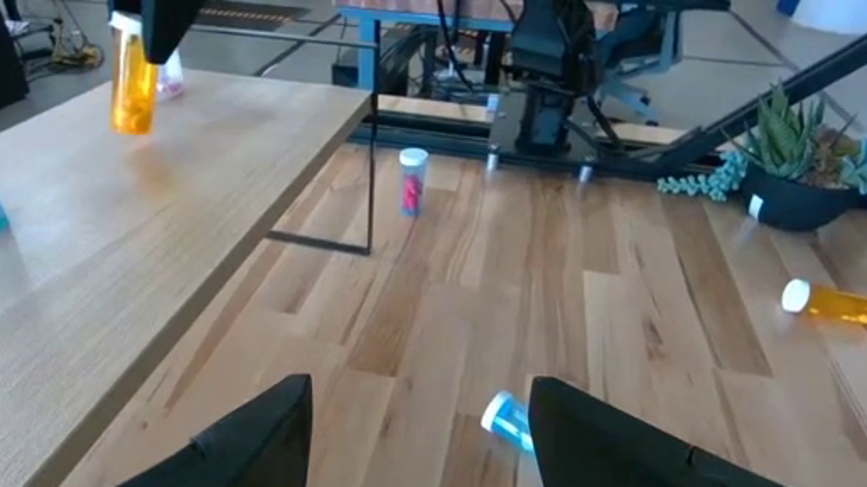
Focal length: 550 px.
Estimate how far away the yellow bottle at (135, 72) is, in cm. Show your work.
Physical size: about 2.3 cm
Endpoints: (114, 73), (158, 72)
Apparent size = sqrt((158 - 114)^2 + (73 - 72)^2) = 44 px
Depth = focal length * physical size / apparent size = 550 * 2.3 / 44 = 28.8 cm
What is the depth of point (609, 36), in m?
0.55
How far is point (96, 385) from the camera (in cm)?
17.9
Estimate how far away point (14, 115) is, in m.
2.79
